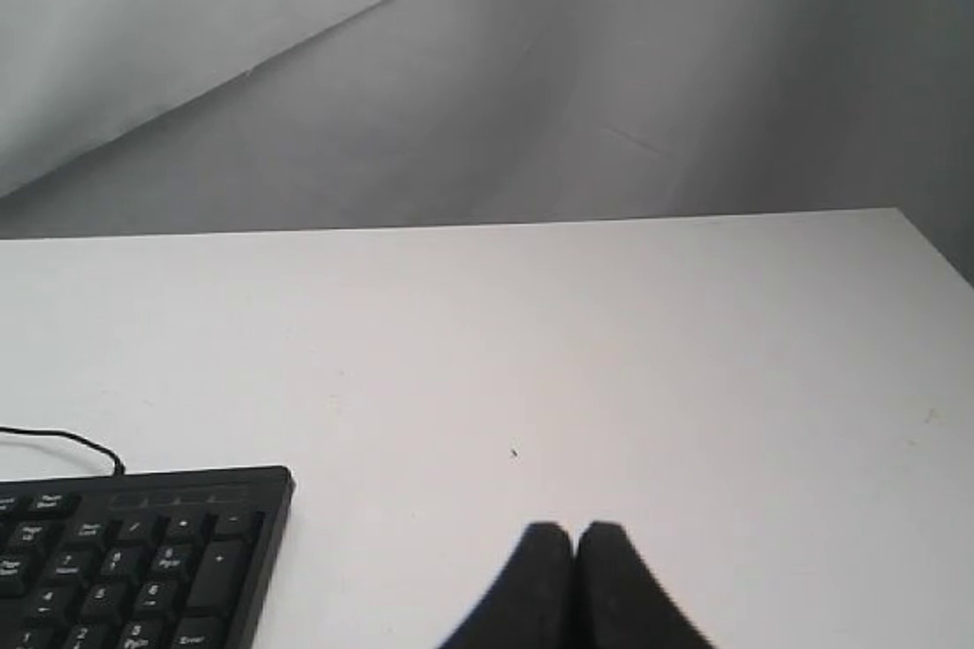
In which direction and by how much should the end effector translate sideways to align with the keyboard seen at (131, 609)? 15.9 cm to the left
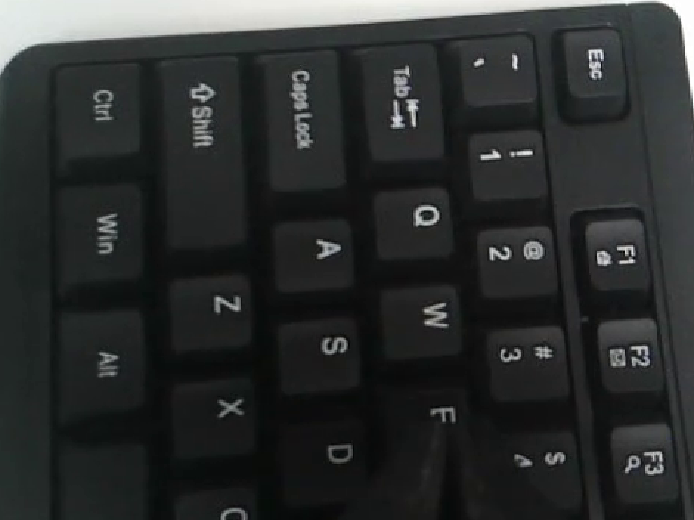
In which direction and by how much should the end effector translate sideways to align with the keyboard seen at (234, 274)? 4.0 cm to the left
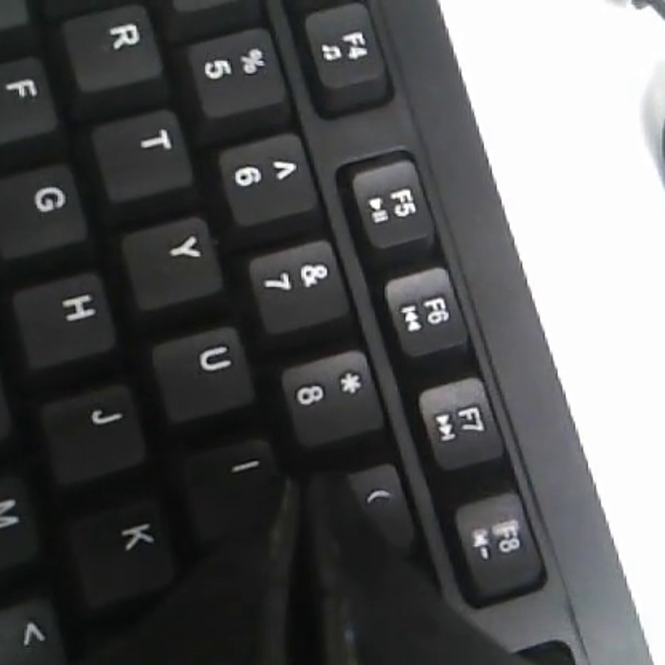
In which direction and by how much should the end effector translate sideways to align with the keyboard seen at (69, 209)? 3.8 cm to the left
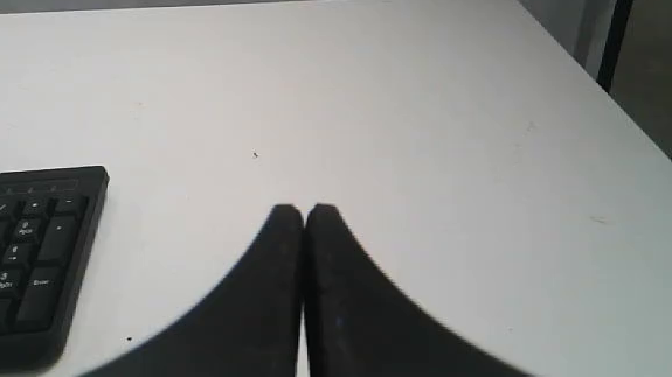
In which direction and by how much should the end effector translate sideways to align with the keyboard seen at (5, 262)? 15.9 cm to the left
